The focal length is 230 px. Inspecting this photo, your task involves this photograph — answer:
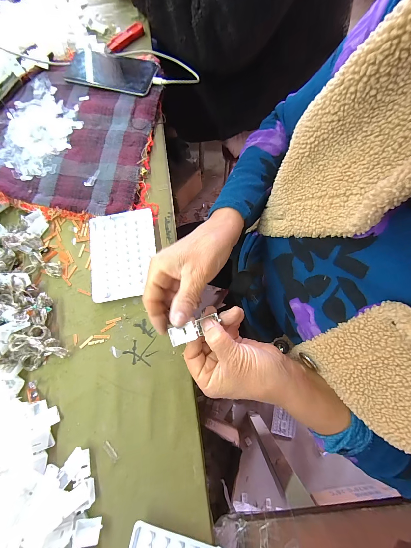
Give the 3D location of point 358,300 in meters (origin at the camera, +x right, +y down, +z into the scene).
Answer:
(0.148, 0.028, 0.222)

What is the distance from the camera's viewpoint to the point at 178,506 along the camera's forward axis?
23.2cm

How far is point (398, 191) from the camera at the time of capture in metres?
0.144

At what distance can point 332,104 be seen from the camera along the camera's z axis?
7.64 inches

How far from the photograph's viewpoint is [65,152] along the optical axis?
0.382 meters

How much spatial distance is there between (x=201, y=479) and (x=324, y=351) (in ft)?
0.645

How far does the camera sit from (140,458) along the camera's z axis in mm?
250

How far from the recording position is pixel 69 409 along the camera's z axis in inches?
10.60

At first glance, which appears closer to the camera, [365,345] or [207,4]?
[365,345]

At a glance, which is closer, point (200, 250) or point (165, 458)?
point (200, 250)

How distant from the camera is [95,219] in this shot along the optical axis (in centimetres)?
34.6

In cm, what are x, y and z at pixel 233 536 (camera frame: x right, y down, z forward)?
(3.3, 31.7, 25.3)

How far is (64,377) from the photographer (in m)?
0.282

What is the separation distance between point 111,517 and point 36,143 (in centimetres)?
53.3

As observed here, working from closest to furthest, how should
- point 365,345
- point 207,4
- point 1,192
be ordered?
point 365,345
point 1,192
point 207,4

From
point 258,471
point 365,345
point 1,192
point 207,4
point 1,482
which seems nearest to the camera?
point 365,345

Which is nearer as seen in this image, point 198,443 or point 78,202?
point 198,443

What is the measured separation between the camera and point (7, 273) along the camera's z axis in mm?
306

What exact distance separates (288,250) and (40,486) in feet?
1.249

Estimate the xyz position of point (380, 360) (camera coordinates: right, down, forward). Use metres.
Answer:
(0.152, 0.076, 0.196)

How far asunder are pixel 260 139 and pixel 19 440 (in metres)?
0.468

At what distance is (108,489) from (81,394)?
0.355 ft

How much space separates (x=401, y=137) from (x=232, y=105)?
615mm
